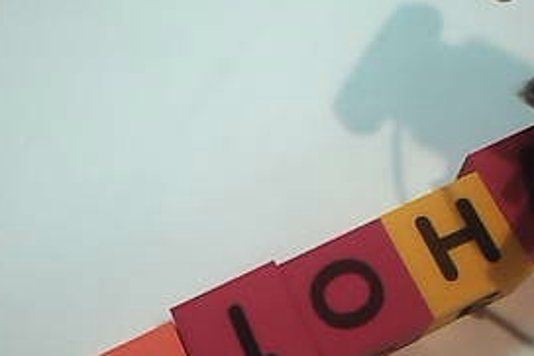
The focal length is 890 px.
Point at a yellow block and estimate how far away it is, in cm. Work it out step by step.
Position in the image: (456, 244)
Endpoints: (430, 193), (489, 301)
Apparent size = √((489 − 430)² + (301 − 193)²) = 123 px
Physical size ≈ 5.3 cm
Distance = focal length × physical size / apparent size = 890 × 5.3 / 123 = 38.3 cm
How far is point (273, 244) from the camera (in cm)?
44.3
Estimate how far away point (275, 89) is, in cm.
47.5
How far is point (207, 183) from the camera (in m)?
0.457
